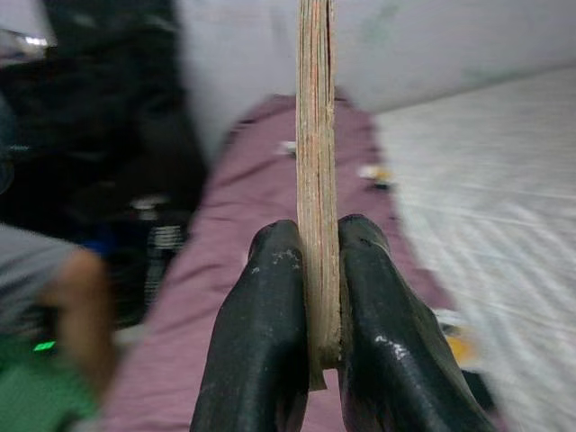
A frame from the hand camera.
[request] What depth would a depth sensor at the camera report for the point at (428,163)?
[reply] Maybe 85.6 cm.
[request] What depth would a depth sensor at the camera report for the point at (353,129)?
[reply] Maybe 106.5 cm.
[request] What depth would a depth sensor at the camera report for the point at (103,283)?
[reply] Maybe 87.8 cm.
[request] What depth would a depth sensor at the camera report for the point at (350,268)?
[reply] Maybe 7.3 cm.
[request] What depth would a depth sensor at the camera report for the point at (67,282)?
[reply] Maybe 83.7 cm.
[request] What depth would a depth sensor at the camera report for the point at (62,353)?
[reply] Maybe 88.4 cm.
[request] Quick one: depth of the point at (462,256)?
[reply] I'd say 56.1 cm.
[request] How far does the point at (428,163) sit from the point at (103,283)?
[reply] Looks like 81.8 cm.
